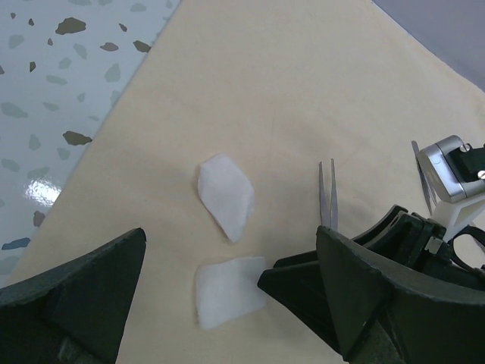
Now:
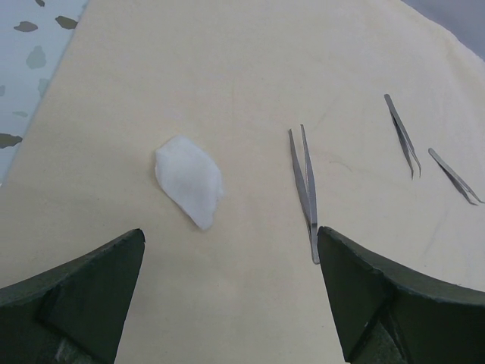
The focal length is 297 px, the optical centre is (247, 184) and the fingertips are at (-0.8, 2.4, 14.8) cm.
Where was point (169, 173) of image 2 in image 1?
[209, 186]
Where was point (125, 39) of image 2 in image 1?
[187, 65]
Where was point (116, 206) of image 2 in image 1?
[159, 209]
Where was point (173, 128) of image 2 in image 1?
[218, 147]
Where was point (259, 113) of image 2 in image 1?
[294, 143]
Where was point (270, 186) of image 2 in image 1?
[296, 211]
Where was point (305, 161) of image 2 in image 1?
[331, 192]
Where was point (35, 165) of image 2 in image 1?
[99, 164]
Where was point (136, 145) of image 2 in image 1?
[184, 157]
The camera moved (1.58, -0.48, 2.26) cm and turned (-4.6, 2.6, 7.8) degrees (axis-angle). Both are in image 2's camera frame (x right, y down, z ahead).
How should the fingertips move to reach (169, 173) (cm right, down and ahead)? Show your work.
In image 1: (209, 186)
Lens distortion: small
Corrected for the turn = (209, 186) rotated by (4.6, -2.6, -7.8) degrees = (194, 168)
Parallax in x = 194 - 169 = 25 px
Pixels from centre = 194 - 247 = -53 px
Depth = (focal length × move right - pixels from centre × move ahead) / parallax = (297 × 1.58 - (-53) × 2.26) / 25 = (469.26 - (-119.78)) / 25 = 589.04 / 25 = 23.6 cm
Right of the camera = (x - centre x) × depth / focal length = (169 - 247) × 23.6 / 297 = -6.2 cm
Down from the camera = (y - centre y) × depth / focal length = (173 - 184) × 23.6 / 297 = -0.9 cm
Offset = (right, down, depth) - fingertips = (-6.2, -0.9, 23.6) - (-0.8, 2.4, 14.8) = (-5.4, -3.3, 8.8) cm
Between the fingers? no
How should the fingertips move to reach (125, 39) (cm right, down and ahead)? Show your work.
In image 1: (187, 65)
Lens distortion: small
Corrected for the turn = (187, 65) rotated by (4.6, -2.6, -7.8) degrees = (152, 46)
Parallax in x = 152 - 125 = 27 px
Pixels from centre = 152 - 247 = -95 px
Depth = (focal length × move right - pixels from centre × move ahead) / parallax = (297 × 1.58 - (-95) × 2.26) / 27 = (469.26 - (-214.7)) / 27 = 683.96 / 27 = 25.3 cm
Right of the camera ≈ -10.6 cm
Down from the camera ≈ -12.6 cm
Offset = (right, down, depth) - fingertips = (-10.6, -12.6, 25.3) - (-0.8, 2.4, 14.8) = (-9.8, -15.0, 10.5) cm
Between the fingers? no
